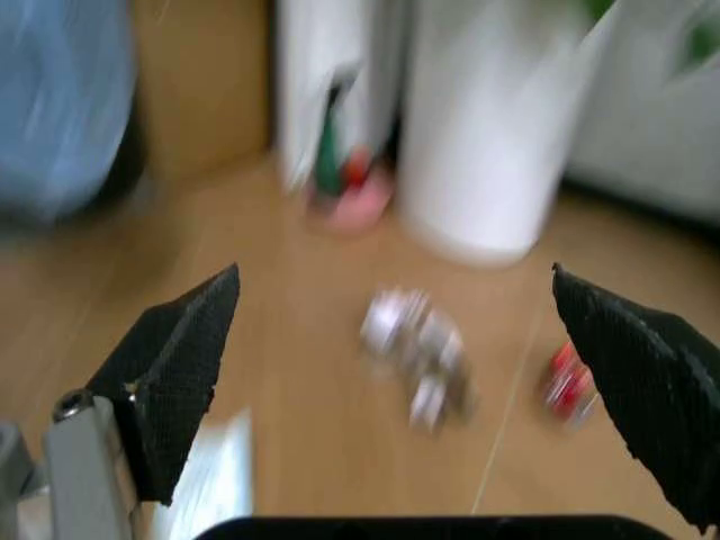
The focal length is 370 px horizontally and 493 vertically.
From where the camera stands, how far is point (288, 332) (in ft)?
1.73

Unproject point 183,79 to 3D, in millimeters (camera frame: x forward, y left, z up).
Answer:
(796, 378, 317)

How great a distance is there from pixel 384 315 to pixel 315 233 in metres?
0.23

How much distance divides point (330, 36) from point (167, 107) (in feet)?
1.25

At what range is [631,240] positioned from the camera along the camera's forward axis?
79.8 centimetres

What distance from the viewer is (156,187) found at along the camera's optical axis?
76.7cm

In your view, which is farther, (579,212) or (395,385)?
(579,212)

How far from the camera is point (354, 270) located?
25.05 inches

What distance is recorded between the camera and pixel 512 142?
26.49 inches

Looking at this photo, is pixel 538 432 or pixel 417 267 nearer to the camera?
pixel 538 432

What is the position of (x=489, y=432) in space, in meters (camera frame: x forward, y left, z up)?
(0.448, -0.166, -0.149)

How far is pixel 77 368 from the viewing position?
45.0 centimetres

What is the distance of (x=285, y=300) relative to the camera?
569 millimetres

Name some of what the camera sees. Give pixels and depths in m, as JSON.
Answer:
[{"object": "wrapper", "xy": [422, 354], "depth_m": 0.522}]

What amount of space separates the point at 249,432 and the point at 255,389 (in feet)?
0.16

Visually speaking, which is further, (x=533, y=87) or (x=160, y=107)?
(x=160, y=107)

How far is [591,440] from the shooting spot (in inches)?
17.77

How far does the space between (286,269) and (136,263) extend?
244 millimetres
